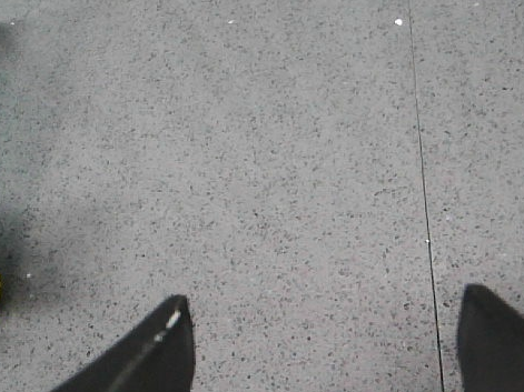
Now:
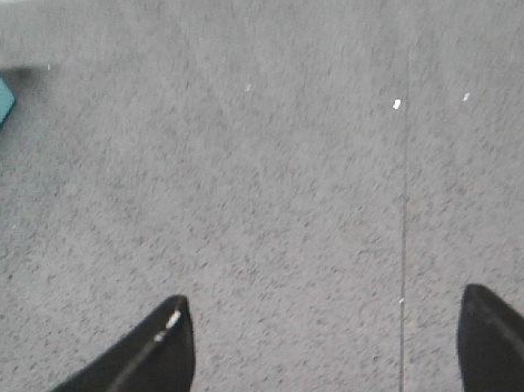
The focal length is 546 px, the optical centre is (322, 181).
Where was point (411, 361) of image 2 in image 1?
[445, 304]
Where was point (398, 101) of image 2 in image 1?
[400, 18]
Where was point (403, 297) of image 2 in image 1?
[429, 237]
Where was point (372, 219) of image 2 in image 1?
[386, 155]
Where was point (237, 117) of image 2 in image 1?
[224, 56]
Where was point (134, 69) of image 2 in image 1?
[104, 14]
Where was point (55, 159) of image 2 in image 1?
[35, 125]
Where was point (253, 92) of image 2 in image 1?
[238, 26]
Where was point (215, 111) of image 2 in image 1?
[199, 52]
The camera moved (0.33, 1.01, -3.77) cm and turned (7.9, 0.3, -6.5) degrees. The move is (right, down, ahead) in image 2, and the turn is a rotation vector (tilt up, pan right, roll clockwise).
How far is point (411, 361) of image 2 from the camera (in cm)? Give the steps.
Match in image 1: (445, 304)
Lens distortion: small
Corrected for the turn = (445, 304) rotated by (-7.9, -0.3, 6.5) degrees = (428, 400)
Shift in y = 400 - 361 = 39 px
Pixels from centre = 400 - 181 = 219 px
Depth = (focal length * move down - pixels from centre * move ahead) / shift = (546 * 1.01 - 219 * (-3.77)) / 39 = (551.46 - (-825.63)) / 39 = 1377.09 / 39 = 35.3 cm
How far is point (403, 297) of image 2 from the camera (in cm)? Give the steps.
Match in image 1: (429, 237)
Lens distortion: small
Corrected for the turn = (429, 237) rotated by (-7.9, -0.3, 6.5) degrees = (417, 326)
Shift in y = 326 - 297 = 29 px
Pixels from centre = 326 - 181 = 145 px
Depth = (focal length * move down - pixels from centre * move ahead) / shift = (546 * 1.01 - 145 * (-3.77)) / 29 = (551.46 - (-546.65)) / 29 = 1098.11 / 29 = 37.9 cm
